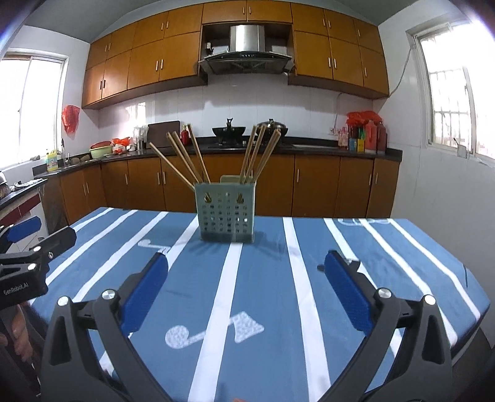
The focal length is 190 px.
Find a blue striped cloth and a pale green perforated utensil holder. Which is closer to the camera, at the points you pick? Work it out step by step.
Blue striped cloth: at (246, 321), depth ≈ 23.1 cm
Pale green perforated utensil holder: at (224, 204), depth ≈ 40.7 cm
Compare the depths: 23.1 < 40.7
Answer: blue striped cloth
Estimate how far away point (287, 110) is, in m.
1.871
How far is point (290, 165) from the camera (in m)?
1.511
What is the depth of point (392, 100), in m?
1.385
